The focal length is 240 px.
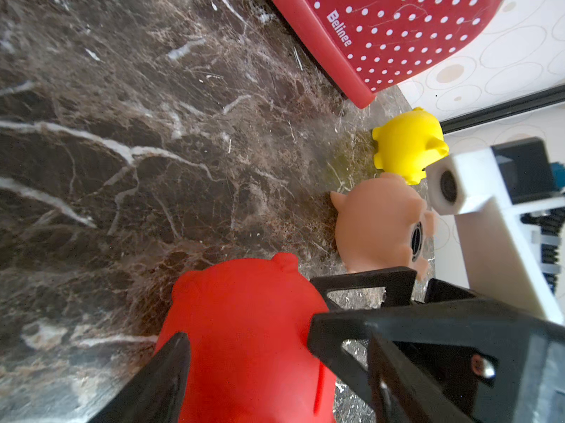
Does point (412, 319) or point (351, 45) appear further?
point (351, 45)

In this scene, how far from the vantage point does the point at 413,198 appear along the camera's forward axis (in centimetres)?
26.4

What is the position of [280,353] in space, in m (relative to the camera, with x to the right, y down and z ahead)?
(-0.001, 0.058, 0.102)

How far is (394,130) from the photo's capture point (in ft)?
1.358

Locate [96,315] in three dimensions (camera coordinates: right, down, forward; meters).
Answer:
(-0.107, 0.056, 0.133)

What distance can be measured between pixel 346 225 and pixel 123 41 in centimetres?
25.5

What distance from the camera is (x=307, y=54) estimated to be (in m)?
0.316

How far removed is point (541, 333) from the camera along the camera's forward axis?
8.4cm

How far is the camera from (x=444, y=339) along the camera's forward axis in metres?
0.094

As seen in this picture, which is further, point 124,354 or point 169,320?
point 124,354

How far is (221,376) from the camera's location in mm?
97

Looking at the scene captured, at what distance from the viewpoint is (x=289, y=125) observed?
274mm

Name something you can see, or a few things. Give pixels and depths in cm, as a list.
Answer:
- yellow piggy bank (408, 145): 39.5 cm
- peach-pink piggy bank (374, 227): 26.2 cm

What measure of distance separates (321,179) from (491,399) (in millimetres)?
247

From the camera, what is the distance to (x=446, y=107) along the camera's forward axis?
0.727 m

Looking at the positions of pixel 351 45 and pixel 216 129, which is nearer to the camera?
pixel 216 129

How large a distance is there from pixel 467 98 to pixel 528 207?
2.496ft

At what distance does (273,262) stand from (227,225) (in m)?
0.076
